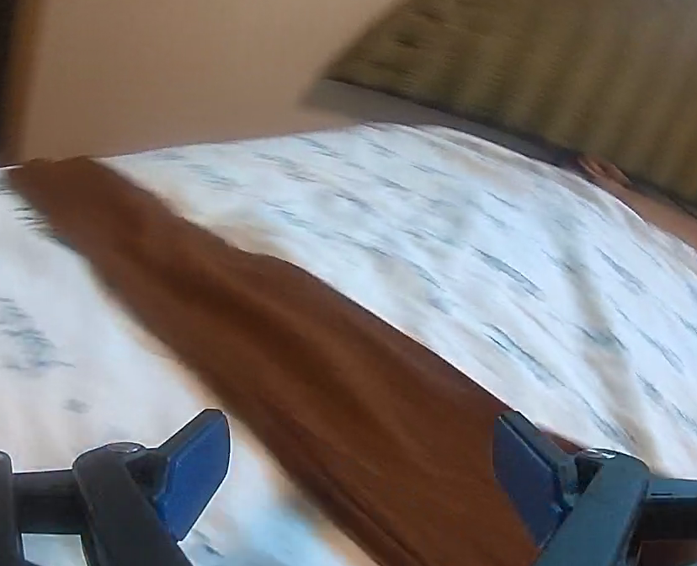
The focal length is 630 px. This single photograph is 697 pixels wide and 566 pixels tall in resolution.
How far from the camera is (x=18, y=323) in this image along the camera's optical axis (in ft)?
0.673

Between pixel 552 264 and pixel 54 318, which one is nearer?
pixel 54 318

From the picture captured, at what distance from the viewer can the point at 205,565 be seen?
166 mm

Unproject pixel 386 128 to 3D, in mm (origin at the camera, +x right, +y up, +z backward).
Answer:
(35, 143, -569)

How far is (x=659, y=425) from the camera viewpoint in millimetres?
302

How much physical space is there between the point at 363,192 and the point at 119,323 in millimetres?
222

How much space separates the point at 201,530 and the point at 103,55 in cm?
75.9

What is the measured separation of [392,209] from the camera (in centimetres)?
40.0

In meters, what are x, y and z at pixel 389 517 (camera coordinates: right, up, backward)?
(0.014, -0.081, -0.205)

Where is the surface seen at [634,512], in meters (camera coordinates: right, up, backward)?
(0.041, -0.033, -0.079)

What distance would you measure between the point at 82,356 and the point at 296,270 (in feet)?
0.383

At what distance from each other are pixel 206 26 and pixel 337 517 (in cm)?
74.2

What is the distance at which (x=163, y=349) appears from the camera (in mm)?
226

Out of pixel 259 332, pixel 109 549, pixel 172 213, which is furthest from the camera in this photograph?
pixel 172 213

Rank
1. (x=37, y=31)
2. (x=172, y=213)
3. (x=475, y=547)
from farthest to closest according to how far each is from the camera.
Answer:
(x=37, y=31) > (x=172, y=213) > (x=475, y=547)

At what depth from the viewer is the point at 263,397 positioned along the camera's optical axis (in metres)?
0.227

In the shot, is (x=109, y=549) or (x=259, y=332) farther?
(x=259, y=332)

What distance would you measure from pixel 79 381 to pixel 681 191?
3.491 ft

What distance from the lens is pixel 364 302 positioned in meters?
0.293

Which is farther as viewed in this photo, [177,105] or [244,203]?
[177,105]

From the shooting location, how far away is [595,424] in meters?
0.284

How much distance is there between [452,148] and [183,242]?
341 mm

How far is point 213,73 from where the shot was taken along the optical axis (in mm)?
818
